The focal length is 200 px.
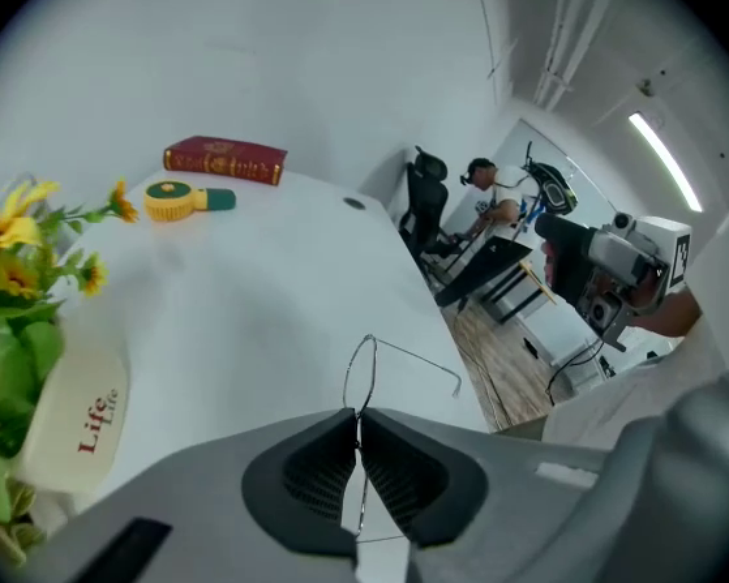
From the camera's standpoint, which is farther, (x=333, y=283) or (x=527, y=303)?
(x=527, y=303)

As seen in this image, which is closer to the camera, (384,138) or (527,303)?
(384,138)

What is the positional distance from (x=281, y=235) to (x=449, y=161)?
251.8 centimetres

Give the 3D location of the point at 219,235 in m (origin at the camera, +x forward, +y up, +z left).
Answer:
(0.237, 0.083, 0.201)

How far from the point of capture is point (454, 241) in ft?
6.375

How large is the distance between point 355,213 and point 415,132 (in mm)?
1336

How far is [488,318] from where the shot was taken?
2339 millimetres

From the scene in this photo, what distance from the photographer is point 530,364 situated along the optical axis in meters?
2.183

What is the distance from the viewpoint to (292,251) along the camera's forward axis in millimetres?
285

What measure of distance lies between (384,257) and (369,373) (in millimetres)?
257

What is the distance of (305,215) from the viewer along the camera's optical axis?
0.373 meters

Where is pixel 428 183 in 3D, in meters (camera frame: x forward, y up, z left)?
(1.398, 0.834, -0.487)

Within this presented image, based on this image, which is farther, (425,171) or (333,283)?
(425,171)

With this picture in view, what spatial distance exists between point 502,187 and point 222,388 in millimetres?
1619

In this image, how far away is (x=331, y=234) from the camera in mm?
371

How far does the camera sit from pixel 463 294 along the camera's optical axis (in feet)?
5.402

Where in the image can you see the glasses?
[368,341]

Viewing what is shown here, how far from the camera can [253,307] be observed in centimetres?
19.4
